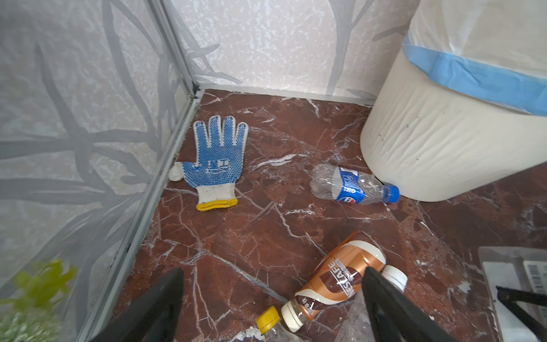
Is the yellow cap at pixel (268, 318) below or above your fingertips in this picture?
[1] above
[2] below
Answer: [2] below
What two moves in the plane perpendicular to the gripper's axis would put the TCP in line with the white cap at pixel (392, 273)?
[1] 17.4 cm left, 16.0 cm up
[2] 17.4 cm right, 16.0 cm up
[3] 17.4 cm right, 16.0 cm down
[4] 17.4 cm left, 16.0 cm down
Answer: [3] 17.4 cm right, 16.0 cm down
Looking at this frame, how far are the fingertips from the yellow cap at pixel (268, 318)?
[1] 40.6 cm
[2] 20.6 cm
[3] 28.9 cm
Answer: [2] 20.6 cm
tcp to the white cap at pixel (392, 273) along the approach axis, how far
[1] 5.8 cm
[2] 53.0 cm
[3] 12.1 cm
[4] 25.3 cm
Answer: [3] 12.1 cm
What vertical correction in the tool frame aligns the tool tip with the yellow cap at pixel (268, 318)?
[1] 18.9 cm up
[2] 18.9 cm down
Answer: [2] 18.9 cm down
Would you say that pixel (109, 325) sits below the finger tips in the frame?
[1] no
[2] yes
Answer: [2] yes
